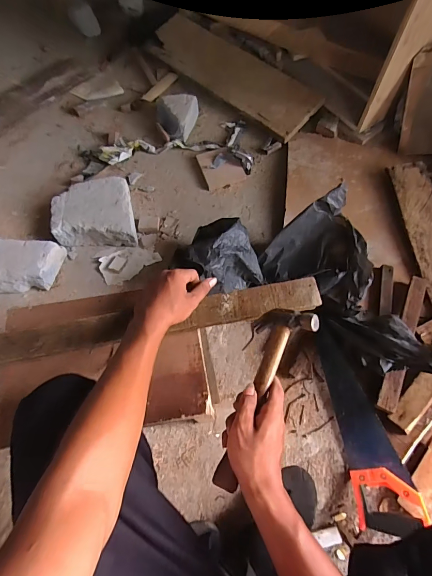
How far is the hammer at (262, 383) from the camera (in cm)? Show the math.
Edges: (302, 312), (214, 485)
True size across the line of sight ≈ 26.4 cm
Size in pixels = √((302 − 214)² + (485 − 312)²) = 194 px
Focal length ≈ 340 px
Depth = focal length × true size / size in pixels = 340 × 26.4 / 194 = 46.3 cm
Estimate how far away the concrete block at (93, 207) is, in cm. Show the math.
Edges: (50, 212), (133, 212)
True size across the line of sight ≈ 21.6 cm
Size in pixels = 133 − 50 = 83 px
Depth = focal length × true size / size in pixels = 340 × 21.6 / 83 = 88.5 cm
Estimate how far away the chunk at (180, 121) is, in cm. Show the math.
Edges: (183, 93), (183, 143)
True size across the line of sight ≈ 14.9 cm
Size in pixels = 143 − 93 = 50 px
Depth = focal length × true size / size in pixels = 340 × 14.9 / 50 = 101.3 cm
